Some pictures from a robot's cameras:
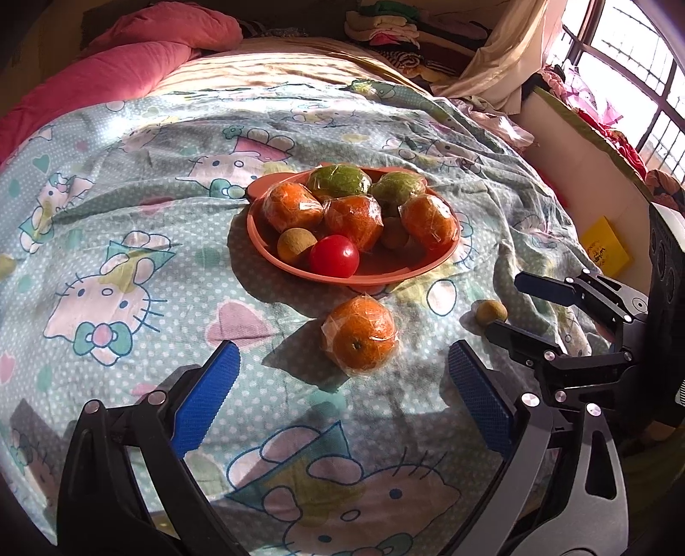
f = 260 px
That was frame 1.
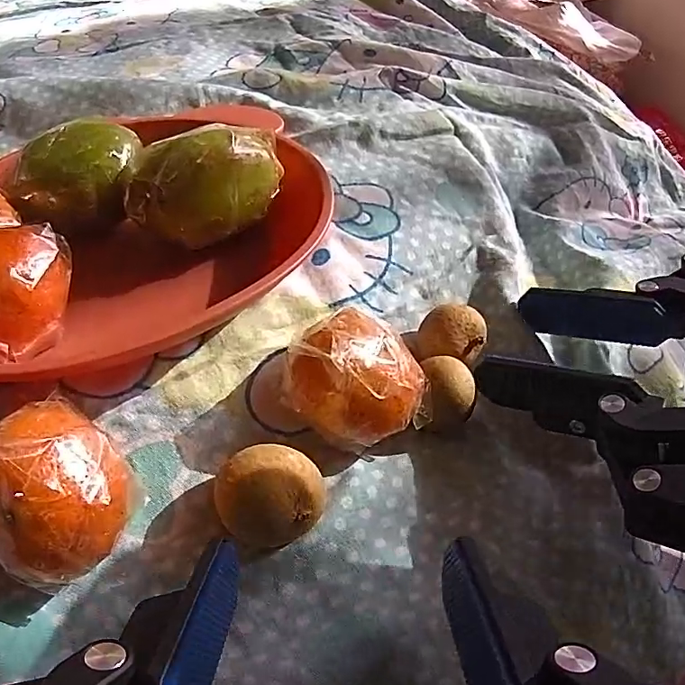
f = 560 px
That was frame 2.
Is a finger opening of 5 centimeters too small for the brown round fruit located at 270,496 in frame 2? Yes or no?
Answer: no
